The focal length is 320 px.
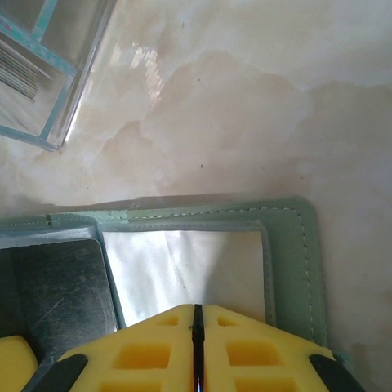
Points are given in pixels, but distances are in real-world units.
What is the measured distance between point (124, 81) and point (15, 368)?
10.7 centimetres

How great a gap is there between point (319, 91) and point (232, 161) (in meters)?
0.028

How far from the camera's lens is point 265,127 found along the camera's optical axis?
8.1cm

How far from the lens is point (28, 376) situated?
0.381 ft

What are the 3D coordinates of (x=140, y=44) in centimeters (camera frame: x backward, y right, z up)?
(-9.6, -1.7, 4.5)

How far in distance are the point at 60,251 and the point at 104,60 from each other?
6.8cm

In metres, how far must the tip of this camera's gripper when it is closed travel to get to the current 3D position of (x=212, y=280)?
0.012

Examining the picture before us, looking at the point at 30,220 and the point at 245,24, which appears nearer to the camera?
the point at 245,24

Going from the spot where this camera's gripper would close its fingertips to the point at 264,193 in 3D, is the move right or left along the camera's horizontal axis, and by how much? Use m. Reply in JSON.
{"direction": "right", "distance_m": 0.017}

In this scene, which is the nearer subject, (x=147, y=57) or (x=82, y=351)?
(x=82, y=351)

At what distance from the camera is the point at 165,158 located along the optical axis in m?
0.099

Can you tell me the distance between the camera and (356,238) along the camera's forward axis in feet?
0.247

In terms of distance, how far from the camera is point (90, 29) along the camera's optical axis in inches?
4.06

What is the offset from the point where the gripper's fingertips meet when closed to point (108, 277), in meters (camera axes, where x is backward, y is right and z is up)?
(-0.025, -0.033, 0.007)

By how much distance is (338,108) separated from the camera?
0.072m

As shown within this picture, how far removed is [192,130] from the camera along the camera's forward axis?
0.092 metres

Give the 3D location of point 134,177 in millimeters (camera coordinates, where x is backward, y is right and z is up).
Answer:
(-107, -20, 6)

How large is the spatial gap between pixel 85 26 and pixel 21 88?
0.030 meters

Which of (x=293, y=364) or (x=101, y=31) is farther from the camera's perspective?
(x=101, y=31)

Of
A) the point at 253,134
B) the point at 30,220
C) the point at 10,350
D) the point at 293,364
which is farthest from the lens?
the point at 30,220

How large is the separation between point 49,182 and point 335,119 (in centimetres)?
10.9

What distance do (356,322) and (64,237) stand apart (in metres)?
0.100

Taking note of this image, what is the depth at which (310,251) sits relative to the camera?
8.1cm

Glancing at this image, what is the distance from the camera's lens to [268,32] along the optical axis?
7.7 cm

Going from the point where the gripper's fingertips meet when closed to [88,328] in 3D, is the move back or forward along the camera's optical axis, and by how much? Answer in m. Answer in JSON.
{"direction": "forward", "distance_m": 0.024}

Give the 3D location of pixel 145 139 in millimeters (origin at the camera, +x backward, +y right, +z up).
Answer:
(-101, -16, 18)

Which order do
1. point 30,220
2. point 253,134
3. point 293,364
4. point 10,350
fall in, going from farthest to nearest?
1. point 30,220
2. point 10,350
3. point 253,134
4. point 293,364
